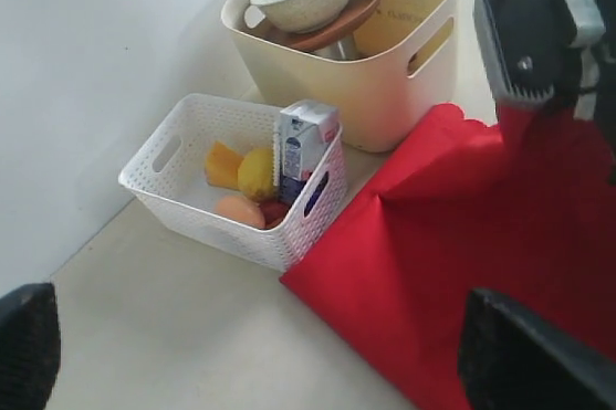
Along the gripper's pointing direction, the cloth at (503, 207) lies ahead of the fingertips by 35.6 centimeters.
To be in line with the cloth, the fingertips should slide 21.9 centimeters right.
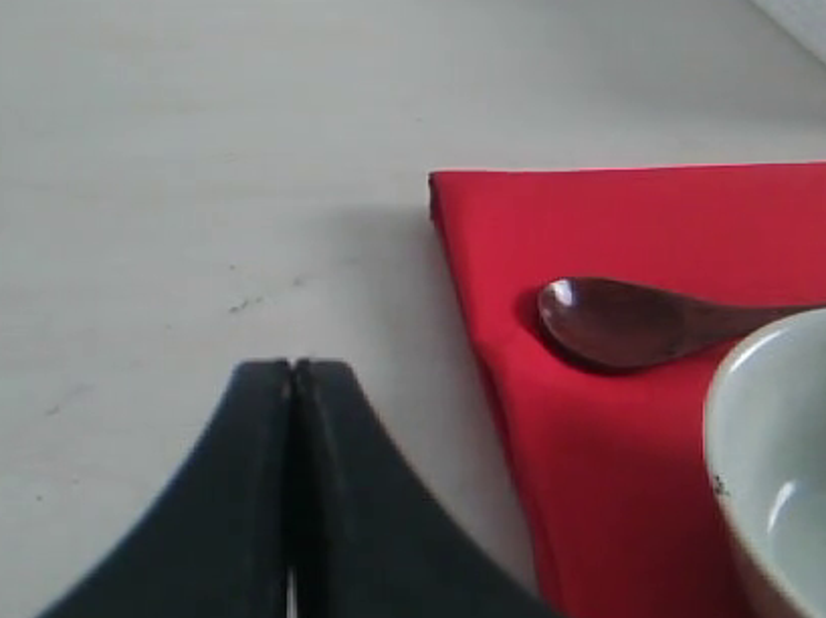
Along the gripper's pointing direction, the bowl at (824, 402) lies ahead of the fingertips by 14.8 centimeters.
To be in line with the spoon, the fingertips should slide 11.2 centimeters right.
